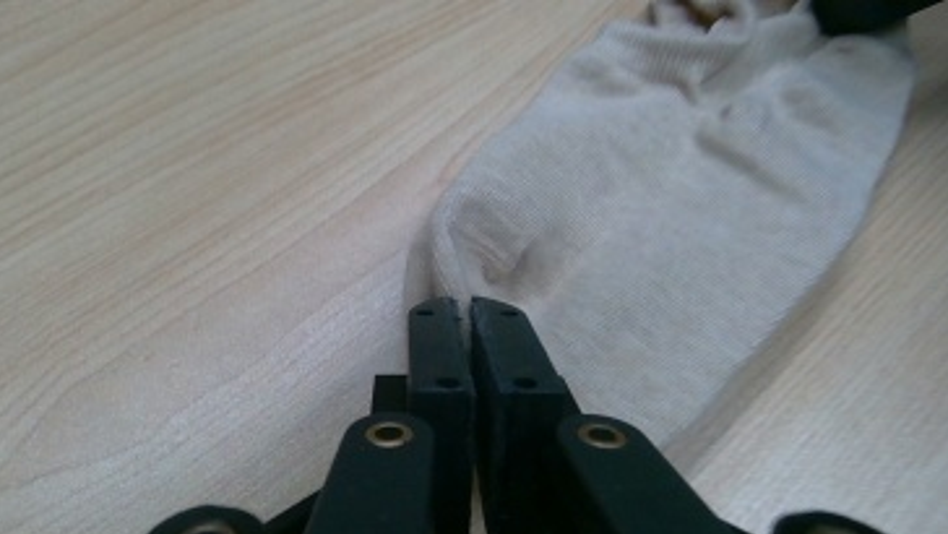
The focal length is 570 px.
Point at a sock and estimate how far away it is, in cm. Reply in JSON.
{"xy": [652, 214], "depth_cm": 14.4}
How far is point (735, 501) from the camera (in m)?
0.125
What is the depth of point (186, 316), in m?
0.142
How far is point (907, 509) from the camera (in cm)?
12.5
